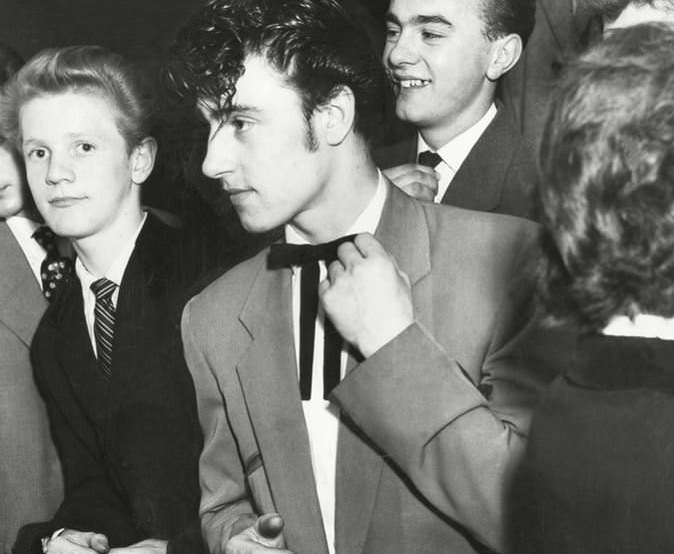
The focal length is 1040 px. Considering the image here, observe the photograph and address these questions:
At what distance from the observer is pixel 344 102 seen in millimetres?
2086

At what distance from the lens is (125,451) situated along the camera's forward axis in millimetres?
2170

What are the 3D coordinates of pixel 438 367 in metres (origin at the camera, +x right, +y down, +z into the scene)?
(0.20, 0.18, 2.05)

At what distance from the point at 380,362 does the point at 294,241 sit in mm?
303

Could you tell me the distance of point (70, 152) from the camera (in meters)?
2.13

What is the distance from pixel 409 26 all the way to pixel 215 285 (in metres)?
0.66

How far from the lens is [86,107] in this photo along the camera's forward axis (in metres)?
2.12

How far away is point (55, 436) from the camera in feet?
7.15

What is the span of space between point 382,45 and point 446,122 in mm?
202

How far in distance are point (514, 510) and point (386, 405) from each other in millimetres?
336

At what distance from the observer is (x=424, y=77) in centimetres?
209

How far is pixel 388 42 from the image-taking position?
208 cm

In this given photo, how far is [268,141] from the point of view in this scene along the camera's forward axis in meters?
2.10

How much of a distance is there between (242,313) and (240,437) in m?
0.25

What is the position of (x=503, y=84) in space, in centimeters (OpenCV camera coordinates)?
(34, -39, 210)

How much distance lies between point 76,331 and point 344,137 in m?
0.69

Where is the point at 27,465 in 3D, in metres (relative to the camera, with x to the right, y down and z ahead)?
(-0.65, 0.39, 2.18)

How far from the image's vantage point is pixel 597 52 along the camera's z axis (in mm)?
2054
